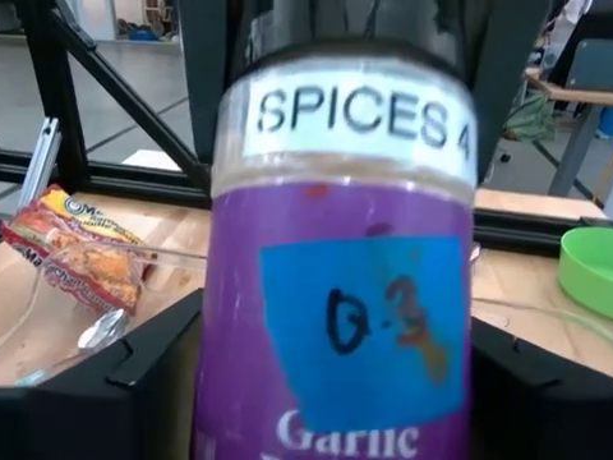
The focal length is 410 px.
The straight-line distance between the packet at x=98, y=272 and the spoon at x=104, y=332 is 5.0 centimetres.
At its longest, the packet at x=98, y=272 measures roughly 12.3 centimetres.
